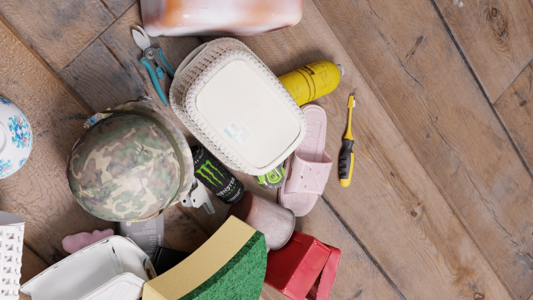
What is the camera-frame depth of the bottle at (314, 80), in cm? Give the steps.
Edges: (287, 91), (342, 67)
Actual span across the view: about 12.1 cm
Span in pixels = sqrt((342 - 287)^2 + (91 - 67)^2) = 60 px
Focal length: about 490 px
Depth = focal length * actual span / span in pixels = 490 * 12.1 / 60 = 98.8 cm
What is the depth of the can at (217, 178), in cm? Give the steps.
Edges: (190, 148), (242, 197)
Actual span across the view: about 13.5 cm
Span in pixels = sqrt((242 - 190)^2 + (197 - 148)^2) = 71 px
Depth = focal length * actual span / span in pixels = 490 * 13.5 / 71 = 93.2 cm
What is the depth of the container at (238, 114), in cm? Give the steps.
Edges: (186, 57), (287, 157)
Actual span across the view: about 25.2 cm
Span in pixels = sqrt((287 - 186)^2 + (157 - 57)^2) = 142 px
Depth = focal length * actual span / span in pixels = 490 * 25.2 / 142 = 87.0 cm
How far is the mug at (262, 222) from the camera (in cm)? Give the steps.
Edges: (241, 197), (289, 239)
Actual span across the view: about 12.6 cm
Span in pixels = sqrt((289 - 241)^2 + (239 - 197)^2) = 64 px
Depth = focal length * actual span / span in pixels = 490 * 12.6 / 64 = 96.5 cm
